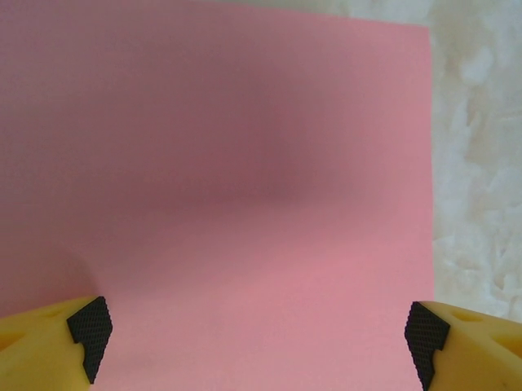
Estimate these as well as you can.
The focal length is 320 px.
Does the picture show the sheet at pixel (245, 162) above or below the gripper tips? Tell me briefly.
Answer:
The sheet at pixel (245, 162) appears above the gripper tips in the picture.
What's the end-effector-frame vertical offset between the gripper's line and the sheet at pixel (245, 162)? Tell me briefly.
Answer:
Go 0.03 meters up.
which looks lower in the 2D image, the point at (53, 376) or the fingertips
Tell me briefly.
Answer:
The point at (53, 376) is lower in the 2D image.
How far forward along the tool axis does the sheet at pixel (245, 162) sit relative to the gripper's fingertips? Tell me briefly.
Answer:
Around 0.04 meters to go.
